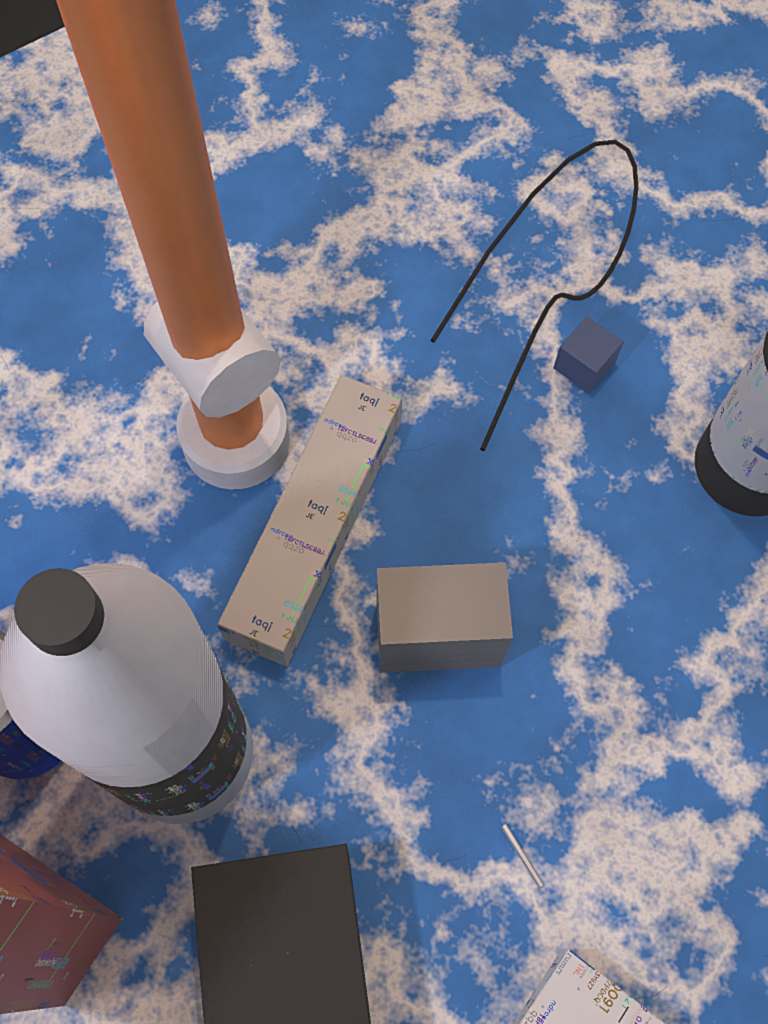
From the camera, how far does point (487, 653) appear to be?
70.5 centimetres

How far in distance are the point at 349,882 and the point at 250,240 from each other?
472 millimetres

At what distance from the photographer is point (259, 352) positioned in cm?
64.8

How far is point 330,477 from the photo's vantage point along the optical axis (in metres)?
0.746

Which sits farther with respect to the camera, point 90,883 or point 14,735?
point 90,883

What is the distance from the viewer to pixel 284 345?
32.46 inches

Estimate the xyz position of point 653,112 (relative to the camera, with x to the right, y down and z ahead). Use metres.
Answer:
(0.212, -0.314, 0.904)

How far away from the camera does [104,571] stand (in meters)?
0.496

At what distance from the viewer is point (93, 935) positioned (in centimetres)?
63.6

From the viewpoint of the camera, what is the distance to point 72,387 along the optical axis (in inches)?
31.91

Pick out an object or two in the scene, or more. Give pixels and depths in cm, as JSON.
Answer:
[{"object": "block", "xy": [443, 617], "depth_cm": 67.9}]

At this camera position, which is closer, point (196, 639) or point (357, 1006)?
point (196, 639)

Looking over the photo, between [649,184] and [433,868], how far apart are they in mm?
529

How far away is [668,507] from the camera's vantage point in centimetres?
78.1

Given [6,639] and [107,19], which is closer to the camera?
[107,19]

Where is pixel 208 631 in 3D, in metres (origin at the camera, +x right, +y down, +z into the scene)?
(-0.114, 0.077, 0.746)

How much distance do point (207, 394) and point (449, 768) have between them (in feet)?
0.898

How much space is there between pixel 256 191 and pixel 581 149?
25.2cm
